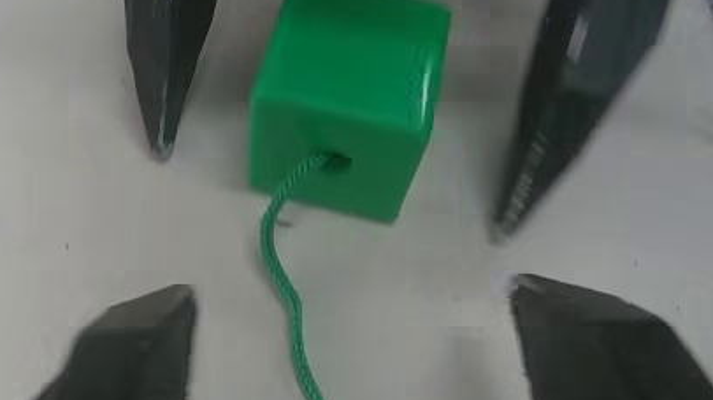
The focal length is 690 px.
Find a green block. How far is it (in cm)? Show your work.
Pixel: (350, 79)
Edges: (260, 74), (432, 117)
Apparent size = √((432 - 260)² + (117 - 74)²) = 177 px
True size ≈ 2.7 cm
Depth = focal length · true size / apparent size = 690 · 2.7 / 177 = 10.5 cm
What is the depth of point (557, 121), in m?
0.112
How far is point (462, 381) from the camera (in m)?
0.111
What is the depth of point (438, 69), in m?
0.112
